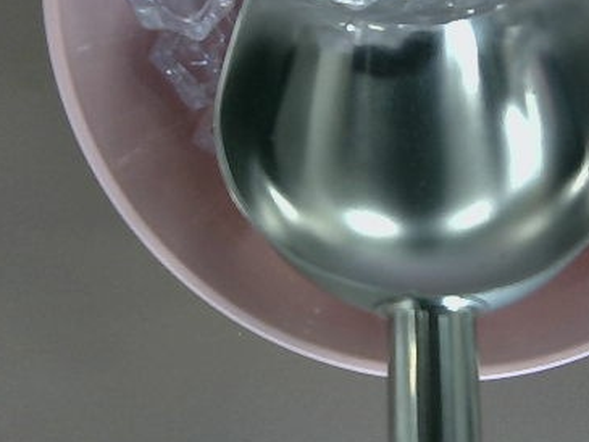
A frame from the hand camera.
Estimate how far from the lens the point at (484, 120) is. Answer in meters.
Roughly 0.132 meters from the viewpoint.

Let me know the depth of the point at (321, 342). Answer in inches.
7.4 inches.

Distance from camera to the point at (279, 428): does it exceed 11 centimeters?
Yes.

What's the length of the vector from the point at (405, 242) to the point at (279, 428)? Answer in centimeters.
I'd say 16.9 centimeters.

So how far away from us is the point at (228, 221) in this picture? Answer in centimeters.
21.0 centimeters or so.

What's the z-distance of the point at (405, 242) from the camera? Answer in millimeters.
Somewhere near 132 millimeters.

